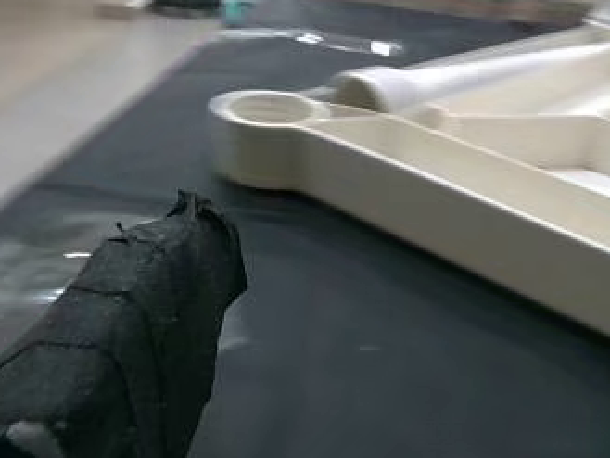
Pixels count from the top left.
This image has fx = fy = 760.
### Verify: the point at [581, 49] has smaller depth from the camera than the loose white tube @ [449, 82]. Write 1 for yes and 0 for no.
0

